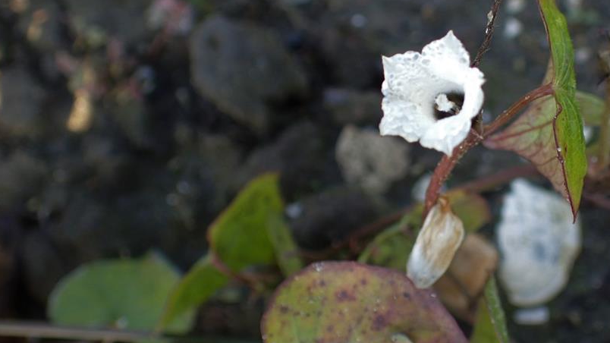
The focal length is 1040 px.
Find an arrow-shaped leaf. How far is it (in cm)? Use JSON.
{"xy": [551, 114], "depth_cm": 14.7}
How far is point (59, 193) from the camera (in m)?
0.271
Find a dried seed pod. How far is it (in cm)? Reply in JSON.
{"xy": [435, 244], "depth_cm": 16.2}
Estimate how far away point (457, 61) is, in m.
0.135
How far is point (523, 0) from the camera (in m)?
0.292
